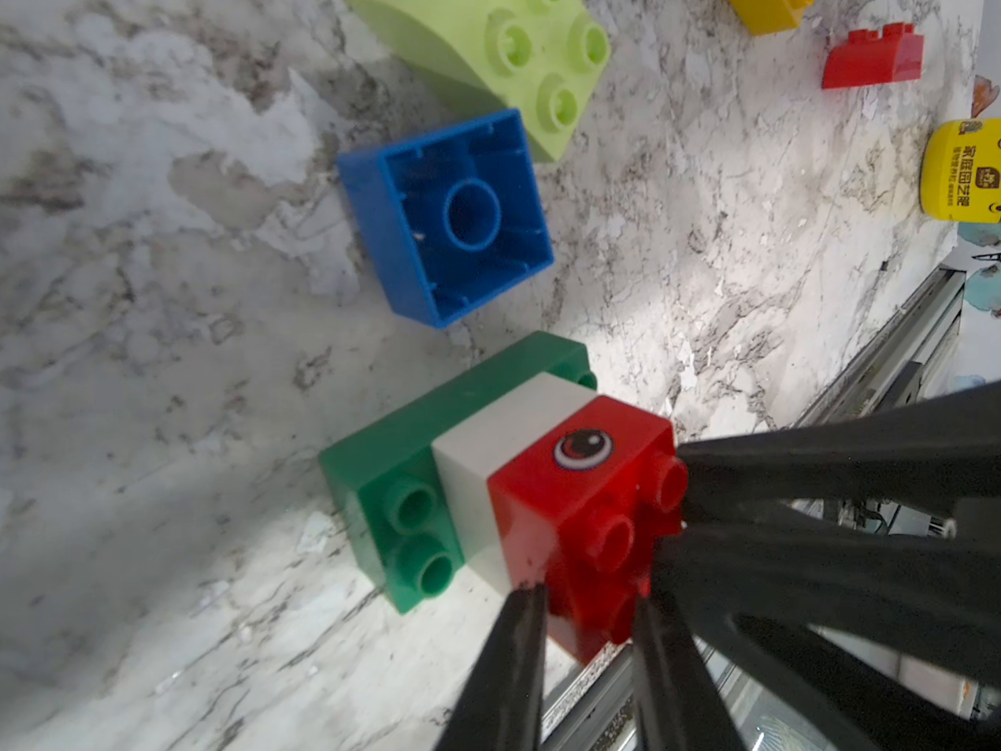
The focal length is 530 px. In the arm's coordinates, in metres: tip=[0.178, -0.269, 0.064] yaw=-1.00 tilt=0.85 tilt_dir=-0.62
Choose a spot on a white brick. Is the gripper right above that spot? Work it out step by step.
White brick: at (474, 477)
Where the gripper would land: (581, 611)
Gap right in the picture ≈ -0.009 m
Gap up in the picture ≈ 0.021 m
Picture right, in the arm's axes = (cos(yaw), sin(yaw)) = (cos(-1.00), sin(-1.00)) = (0.540, -0.841)
Picture up, in the arm's axes = (-sin(yaw), cos(yaw)) = (0.841, 0.540)
Move = gap right × picture right + gap up × picture up = -0.009 × (0.540, -0.841) + 0.021 × (0.841, 0.540) = (0.013, 0.019) m
Target = tip + move = (0.178, -0.269) + (0.013, 0.019) = (0.191, -0.250) m
Length of the move = √(0.013² + 0.019²) = 0.023 m
Lined up (within 0.02 m)? 0.023 ≥ 0.02, so no
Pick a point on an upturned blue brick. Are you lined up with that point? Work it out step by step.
Upturned blue brick: at (446, 217)
Where the gripper would land: (581, 611)
Gap right in the picture ≈ -0.005 m
Gap up in the picture ≈ 0.065 m
Picture right, in the arm's axes = (cos(yaw), sin(yaw)) = (cos(-1.00), sin(-1.00)) = (0.540, -0.841)
Picture up, in the arm's axes = (-sin(yaw), cos(yaw)) = (0.841, 0.540)
Move = gap right × picture right + gap up × picture up = -0.005 × (0.540, -0.841) + 0.065 × (0.841, 0.540) = (0.052, 0.039) m
Target = tip + move = (0.178, -0.269) + (0.052, 0.039) = (0.230, -0.230) m
Length of the move = √(0.052² + 0.039²) = 0.065 m
Lined up (within 0.02 m)? 0.065 ≥ 0.02, so no
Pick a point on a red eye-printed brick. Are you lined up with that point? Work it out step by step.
Red eye-printed brick: at (580, 509)
Where the gripper would land: (581, 611)
Gap right in the picture ≈ -0.005 m
Gap up in the picture ≈ 0.022 m
Picture right, in the arm's axes = (cos(yaw), sin(yaw)) = (cos(-1.00), sin(-1.00)) = (0.540, -0.841)
Picture up, in the arm's axes = (-sin(yaw), cos(yaw)) = (0.841, 0.540)
Move = gap right × picture right + gap up × picture up = -0.005 × (0.540, -0.841) + 0.022 × (0.841, 0.540) = (0.016, 0.016) m
Target = tip + move = (0.178, -0.269) + (0.016, 0.016) = (0.194, -0.253) m
Length of the move = √(0.016² + 0.016²) = 0.023 m
Lined up (within 0.02 m)? 0.023 ≥ 0.02, so no
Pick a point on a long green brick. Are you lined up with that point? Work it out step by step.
Long green brick: at (390, 466)
Where the gripper would land: (581, 611)
Gap right in the picture ≈ -0.017 m
Gap up in the picture ≈ 0.020 m
Picture right, in the arm's axes = (cos(yaw), sin(yaw)) = (cos(-1.00), sin(-1.00)) = (0.540, -0.841)
Picture up, in the arm's axes = (-sin(yaw), cos(yaw)) = (0.841, 0.540)
Move = gap right × picture right + gap up × picture up = -0.017 × (0.540, -0.841) + 0.020 × (0.841, 0.540) = (0.008, 0.025) m
Target = tip + move = (0.178, -0.269) + (0.008, 0.025) = (0.186, -0.244) m
Length of the move = √(0.008² + 0.025²) = 0.026 m
Lined up (within 0.02 m)? 0.026 ≥ 0.02, so no
